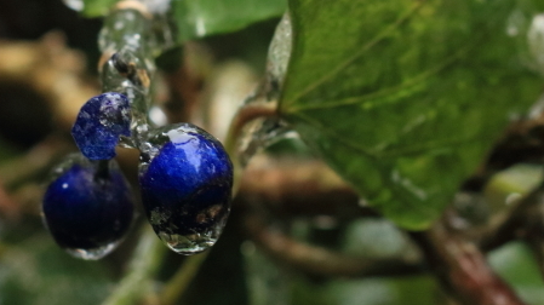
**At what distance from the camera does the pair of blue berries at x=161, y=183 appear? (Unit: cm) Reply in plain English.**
The depth is 10.4 cm.

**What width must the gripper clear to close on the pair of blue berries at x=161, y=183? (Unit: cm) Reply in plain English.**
Probably around 1.5 cm.

